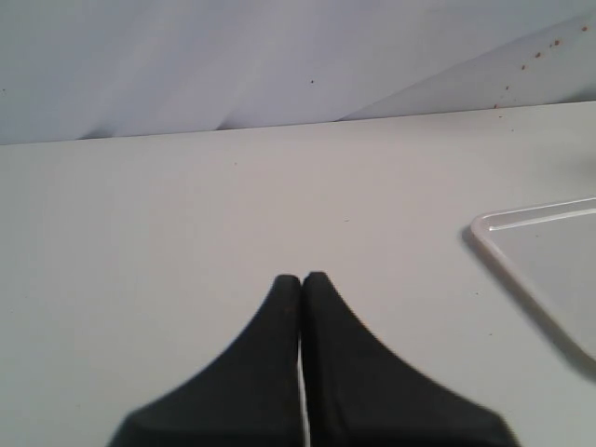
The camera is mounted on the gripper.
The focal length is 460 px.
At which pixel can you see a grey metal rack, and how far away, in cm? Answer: Not in view.
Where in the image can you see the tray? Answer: [545, 251]
